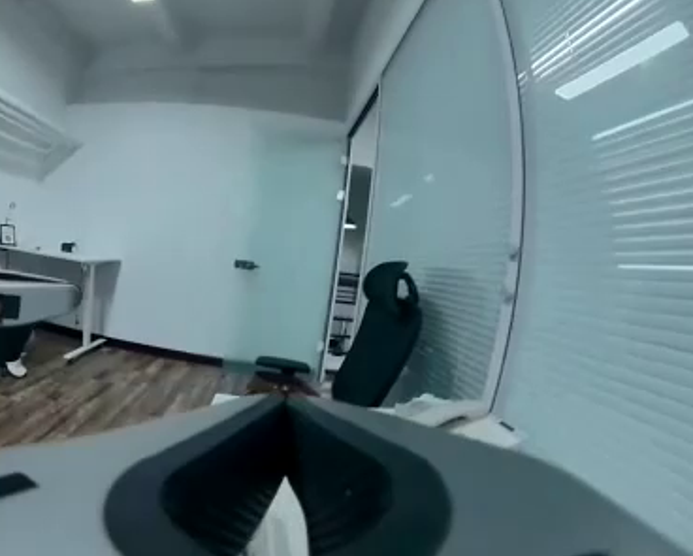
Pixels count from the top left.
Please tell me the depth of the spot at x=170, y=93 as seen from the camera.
~2.236 m
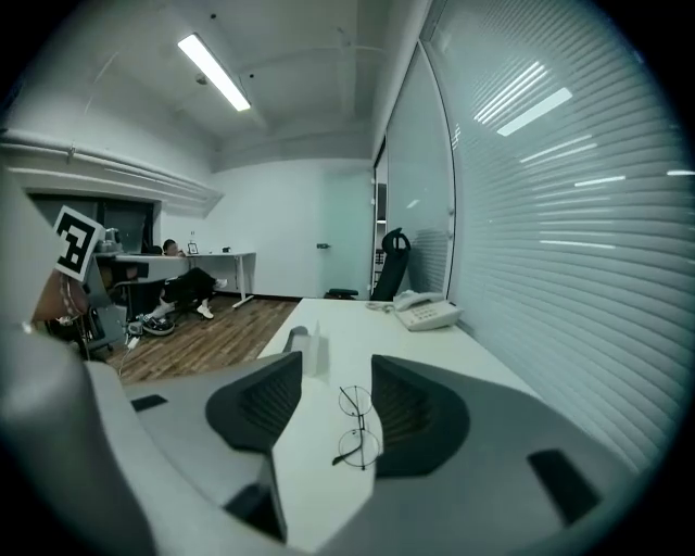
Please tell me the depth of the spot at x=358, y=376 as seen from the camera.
~0.313 m
